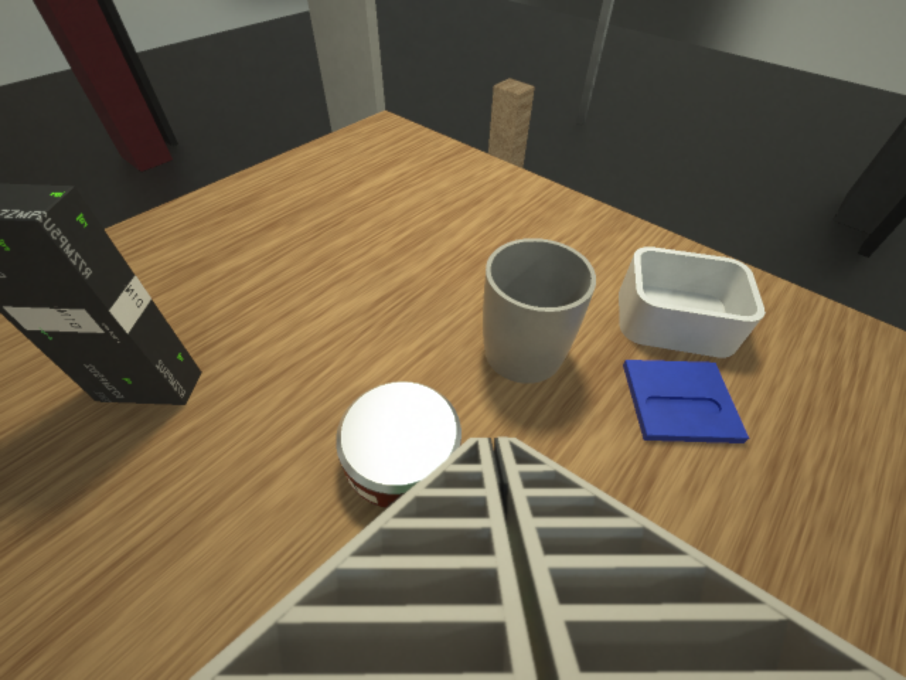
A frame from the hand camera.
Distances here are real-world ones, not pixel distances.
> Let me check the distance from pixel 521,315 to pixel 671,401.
15.2 cm
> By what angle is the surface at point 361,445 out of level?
0 deg
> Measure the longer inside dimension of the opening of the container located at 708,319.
9.1 cm
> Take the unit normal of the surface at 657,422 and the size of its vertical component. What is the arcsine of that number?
90 deg
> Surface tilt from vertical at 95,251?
0 deg
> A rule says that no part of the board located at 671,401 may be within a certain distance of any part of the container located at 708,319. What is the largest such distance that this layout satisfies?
1.4 cm
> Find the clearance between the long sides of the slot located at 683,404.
1.5 cm
